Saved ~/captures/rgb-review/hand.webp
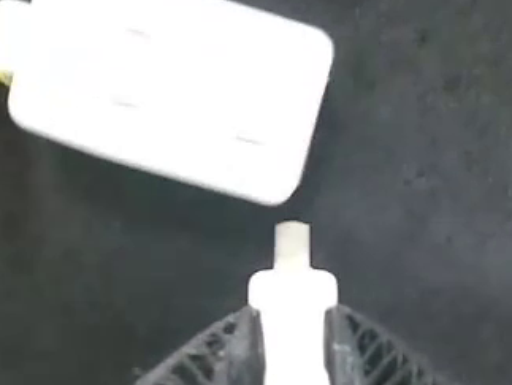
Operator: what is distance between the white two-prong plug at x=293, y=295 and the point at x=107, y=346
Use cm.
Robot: roughly 4.3 cm
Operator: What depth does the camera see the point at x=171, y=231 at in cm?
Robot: Roughly 14.3 cm.
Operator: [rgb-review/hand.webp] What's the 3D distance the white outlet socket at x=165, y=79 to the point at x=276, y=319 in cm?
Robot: Close to 4.4 cm.
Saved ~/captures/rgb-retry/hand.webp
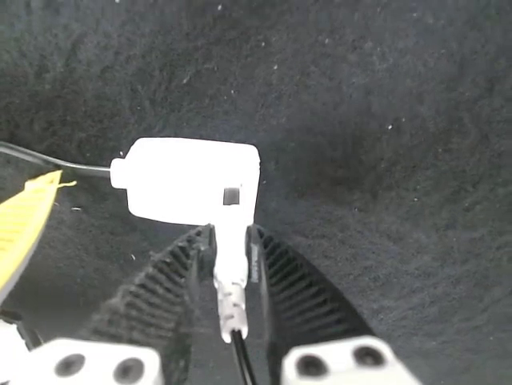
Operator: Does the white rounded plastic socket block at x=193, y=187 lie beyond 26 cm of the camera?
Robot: no
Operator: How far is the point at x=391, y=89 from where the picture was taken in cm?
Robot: Estimated at 12.5 cm.
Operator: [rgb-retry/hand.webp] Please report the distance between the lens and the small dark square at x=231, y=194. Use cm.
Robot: Its depth is about 13.6 cm.
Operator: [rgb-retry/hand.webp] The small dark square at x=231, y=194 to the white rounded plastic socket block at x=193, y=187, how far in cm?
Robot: Roughly 1.5 cm in a straight line.
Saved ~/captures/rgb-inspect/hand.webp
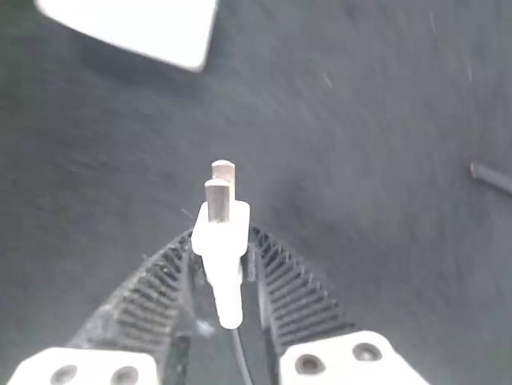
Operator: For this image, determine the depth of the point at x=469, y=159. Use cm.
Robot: The camera is 15.9 cm from the point at x=469, y=159.
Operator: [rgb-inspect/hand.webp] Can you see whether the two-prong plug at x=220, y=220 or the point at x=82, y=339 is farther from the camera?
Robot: The two-prong plug at x=220, y=220 is further.
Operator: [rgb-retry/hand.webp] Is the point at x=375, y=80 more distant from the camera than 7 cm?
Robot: yes
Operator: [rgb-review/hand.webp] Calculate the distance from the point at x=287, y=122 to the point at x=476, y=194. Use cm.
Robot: The distance is about 4.3 cm.
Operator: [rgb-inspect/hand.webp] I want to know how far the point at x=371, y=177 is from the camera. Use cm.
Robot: Roughly 15.7 cm from the viewpoint.
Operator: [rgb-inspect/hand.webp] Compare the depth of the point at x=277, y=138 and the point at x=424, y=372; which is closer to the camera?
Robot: The point at x=277, y=138 is closer to the camera.
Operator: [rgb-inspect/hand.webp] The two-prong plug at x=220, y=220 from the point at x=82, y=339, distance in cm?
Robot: Estimated: 4.7 cm.
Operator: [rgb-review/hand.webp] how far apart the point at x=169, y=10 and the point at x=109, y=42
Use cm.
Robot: Just about 1.1 cm.
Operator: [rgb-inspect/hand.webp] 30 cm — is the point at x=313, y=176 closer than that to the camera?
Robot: yes
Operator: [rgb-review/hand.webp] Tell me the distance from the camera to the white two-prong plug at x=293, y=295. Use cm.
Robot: Maybe 12.6 cm.
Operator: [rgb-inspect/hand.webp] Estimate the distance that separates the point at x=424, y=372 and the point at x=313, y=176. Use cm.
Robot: That's roughly 10.9 cm.
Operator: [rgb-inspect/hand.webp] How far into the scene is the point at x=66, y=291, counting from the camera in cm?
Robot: About 15.5 cm from the camera.
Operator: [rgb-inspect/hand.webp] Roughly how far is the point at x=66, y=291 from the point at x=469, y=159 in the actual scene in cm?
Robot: Straight line: 17.9 cm.
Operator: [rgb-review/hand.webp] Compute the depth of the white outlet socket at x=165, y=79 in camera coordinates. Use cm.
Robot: About 12.1 cm.
